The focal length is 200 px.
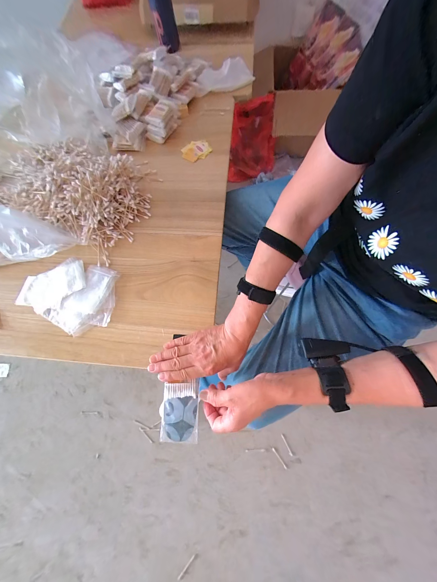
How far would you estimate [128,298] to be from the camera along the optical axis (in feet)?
1.413

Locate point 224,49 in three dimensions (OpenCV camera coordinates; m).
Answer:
(0.020, -0.803, 0.677)

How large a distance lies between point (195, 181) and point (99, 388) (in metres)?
0.881

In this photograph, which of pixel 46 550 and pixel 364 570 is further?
pixel 46 550

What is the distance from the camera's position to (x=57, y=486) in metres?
0.753

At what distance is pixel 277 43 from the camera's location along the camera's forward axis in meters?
0.913

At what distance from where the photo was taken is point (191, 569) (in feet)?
2.165

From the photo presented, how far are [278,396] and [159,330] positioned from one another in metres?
0.244

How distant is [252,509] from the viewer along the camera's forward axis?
0.705 metres

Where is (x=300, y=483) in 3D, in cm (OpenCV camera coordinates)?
(28.7, 67.6, 71.3)

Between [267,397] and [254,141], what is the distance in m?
1.274

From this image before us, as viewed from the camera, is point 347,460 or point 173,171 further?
point 347,460

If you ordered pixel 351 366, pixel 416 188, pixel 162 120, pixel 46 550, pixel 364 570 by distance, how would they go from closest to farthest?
pixel 416 188 < pixel 351 366 < pixel 162 120 < pixel 364 570 < pixel 46 550

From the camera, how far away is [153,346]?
1.293 feet

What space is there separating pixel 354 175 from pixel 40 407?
4.063 feet

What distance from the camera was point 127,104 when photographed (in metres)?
0.534

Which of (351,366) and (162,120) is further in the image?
(162,120)

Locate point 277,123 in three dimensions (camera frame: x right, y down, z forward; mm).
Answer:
(266, -756, 918)

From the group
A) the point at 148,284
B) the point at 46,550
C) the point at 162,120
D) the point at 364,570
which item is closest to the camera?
the point at 148,284

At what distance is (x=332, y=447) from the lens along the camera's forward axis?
735 mm

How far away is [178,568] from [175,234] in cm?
105.6

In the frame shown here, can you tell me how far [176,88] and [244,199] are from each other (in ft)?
1.263

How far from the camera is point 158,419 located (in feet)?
2.620
